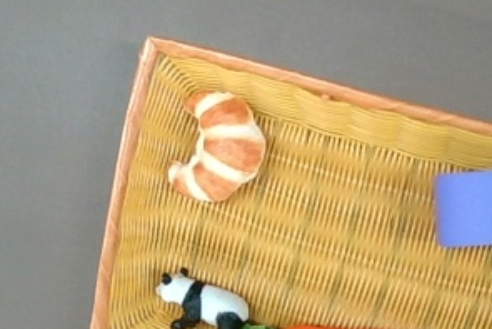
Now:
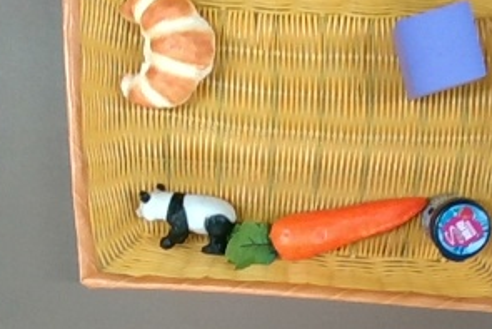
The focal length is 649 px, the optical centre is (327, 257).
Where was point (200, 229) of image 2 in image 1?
[212, 321]
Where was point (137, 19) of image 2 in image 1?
[197, 115]
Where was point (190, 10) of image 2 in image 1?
[248, 119]
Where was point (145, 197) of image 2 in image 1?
[167, 279]
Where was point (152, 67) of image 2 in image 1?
[200, 163]
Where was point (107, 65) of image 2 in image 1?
[160, 150]
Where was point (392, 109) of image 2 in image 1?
[419, 246]
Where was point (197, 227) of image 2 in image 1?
[209, 319]
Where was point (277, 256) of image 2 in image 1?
out of view
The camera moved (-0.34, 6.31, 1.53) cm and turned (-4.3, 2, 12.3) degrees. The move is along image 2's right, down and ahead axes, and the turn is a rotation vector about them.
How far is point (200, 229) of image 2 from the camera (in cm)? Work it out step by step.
Same point in image 1: (212, 321)
Lens distortion: small
With the camera's turn undone = (212, 321) rotated by (4.3, -2, -12.3) degrees = (201, 298)
Disparity in y = 298 - 229 = 69 px
Pixels from centre = 298 - 257 = 41 px
Depth = (focal length * move down - pixels from centre * move ahead) / disparity = (649 * 6.31 - 41 * 1.53) / 69 = (4095.19 - 62.73) / 69 = 4032.46 / 69 = 58.4 cm
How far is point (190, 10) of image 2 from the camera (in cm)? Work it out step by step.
Same point in image 1: (248, 119)
Lens distortion: small
With the camera's turn undone = (248, 119) rotated by (4.3, -2, -12.3) degrees = (190, 90)
Disparity in y = 90 - 10 = 80 px
Pixels from centre = 90 - 257 = -167 px
Depth = (focal length * move down - pixels from centre * move ahead) / disparity = (649 * 6.31 - (-167) * 1.53) / 80 = (4095.19 - (-255.51)) / 80 = 4350.7 / 80 = 54.4 cm
